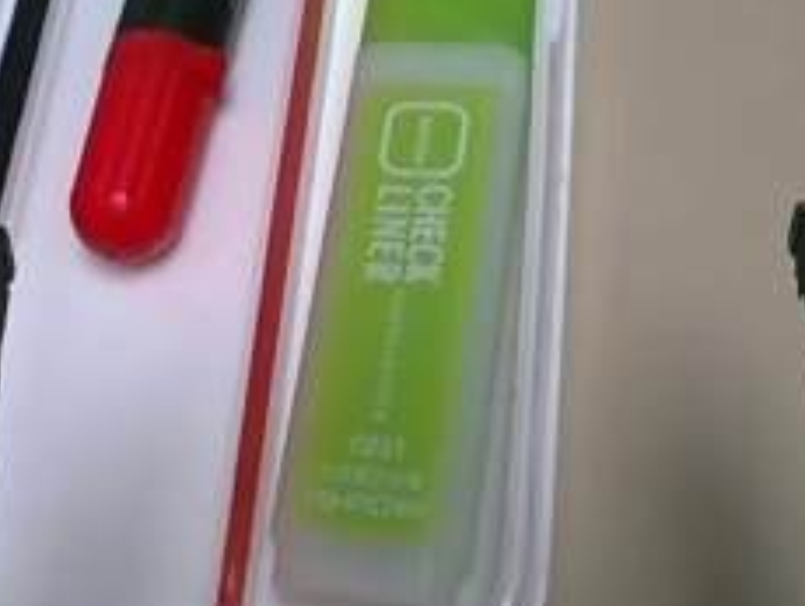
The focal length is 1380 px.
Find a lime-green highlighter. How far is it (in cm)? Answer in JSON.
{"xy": [383, 474], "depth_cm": 16.8}
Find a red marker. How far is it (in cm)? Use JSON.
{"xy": [180, 8], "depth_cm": 20.5}
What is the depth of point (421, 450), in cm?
16.8
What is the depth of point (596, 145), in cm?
19.9
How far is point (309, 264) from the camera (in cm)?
19.8
